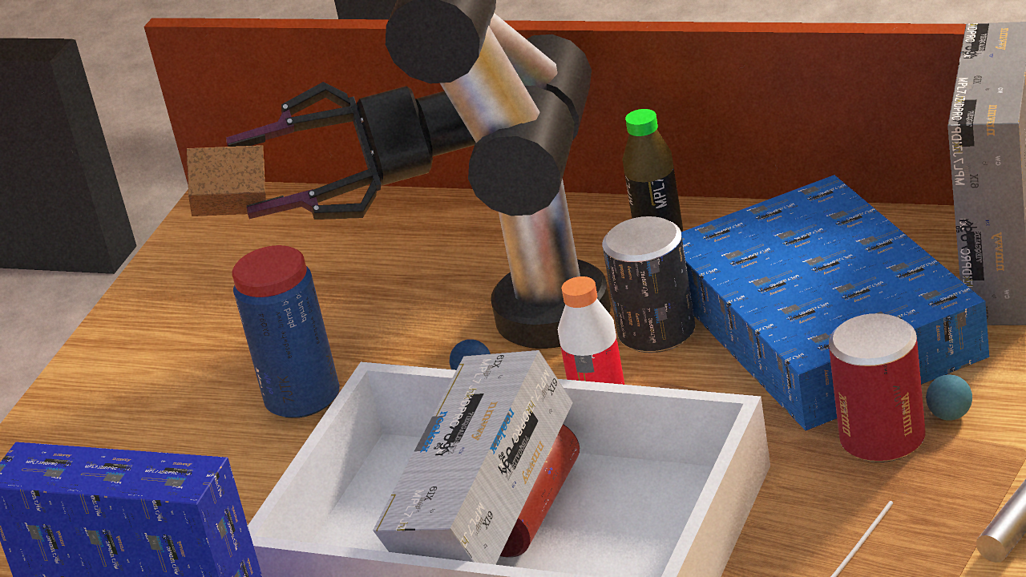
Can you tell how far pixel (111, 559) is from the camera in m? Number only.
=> 1.83
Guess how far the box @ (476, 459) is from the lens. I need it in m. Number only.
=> 1.98
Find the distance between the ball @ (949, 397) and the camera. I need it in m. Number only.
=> 2.09
